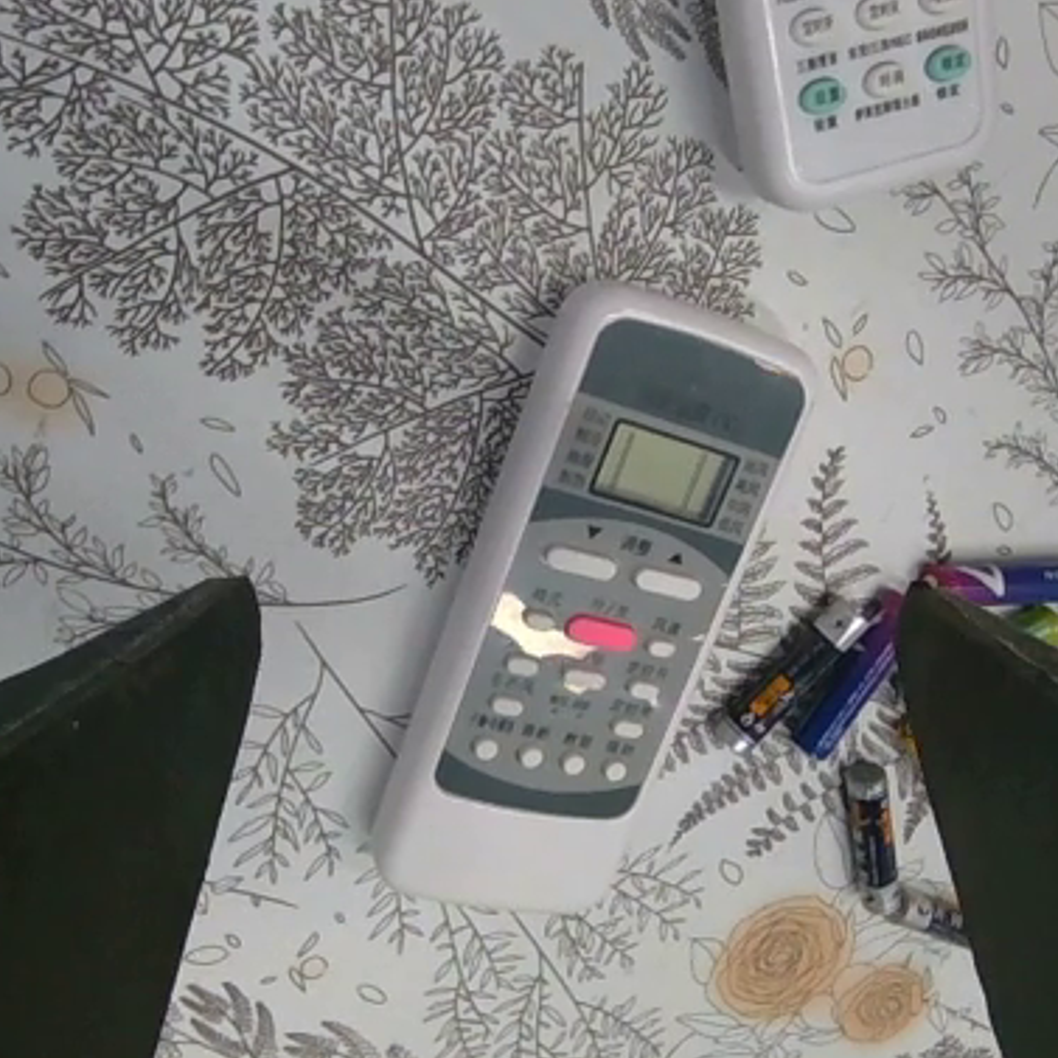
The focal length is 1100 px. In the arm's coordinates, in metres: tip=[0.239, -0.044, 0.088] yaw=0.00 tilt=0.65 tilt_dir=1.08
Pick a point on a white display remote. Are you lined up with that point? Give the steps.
White display remote: pixel (660, 416)
Going straight down, the gripper lands at: (456, 459)
Gap right in the picture ≈ 0.035 m
Gap up in the picture ≈ 0.010 m
Picture right, in the arm's axes = (cos(yaw), sin(yaw)) = (cos(0.00), sin(0.00)) = (1.000, 0.000)
Picture up, in the arm's axes = (-sin(yaw), cos(yaw)) = (0.000, 1.000)
Move = gap right × picture right + gap up × picture up = 0.035 × (1.000, 0.000) + 0.010 × (0.000, 1.000) = (0.035, 0.010) m
Target = tip + move = (0.239, -0.044) + (0.035, 0.010) = (0.274, -0.034) m
Length of the move = √(0.035² + 0.010²) = 0.036 m
Lined up (within 0.02 m)? 0.036 ≥ 0.02, so no
